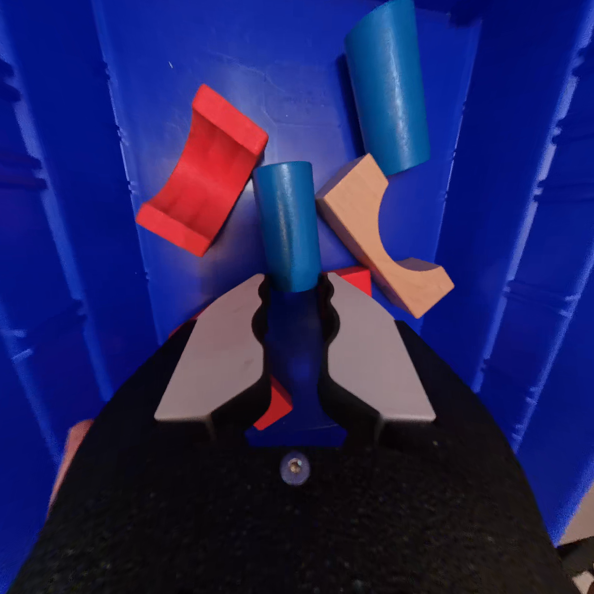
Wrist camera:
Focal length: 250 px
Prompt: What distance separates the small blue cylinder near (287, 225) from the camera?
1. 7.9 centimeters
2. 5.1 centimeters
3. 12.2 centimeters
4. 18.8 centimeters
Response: 3. 12.2 centimeters

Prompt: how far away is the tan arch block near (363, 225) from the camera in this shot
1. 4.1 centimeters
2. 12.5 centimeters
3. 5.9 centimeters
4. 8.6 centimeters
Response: 2. 12.5 centimeters

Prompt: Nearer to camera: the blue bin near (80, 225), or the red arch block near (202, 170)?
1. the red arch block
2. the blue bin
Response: 2. the blue bin

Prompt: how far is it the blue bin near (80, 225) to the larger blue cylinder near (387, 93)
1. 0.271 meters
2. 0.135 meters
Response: 2. 0.135 meters

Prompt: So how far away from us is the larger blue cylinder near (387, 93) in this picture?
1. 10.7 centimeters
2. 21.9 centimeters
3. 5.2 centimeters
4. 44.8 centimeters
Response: 1. 10.7 centimeters

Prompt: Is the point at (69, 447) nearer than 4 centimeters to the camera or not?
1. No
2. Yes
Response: 1. No

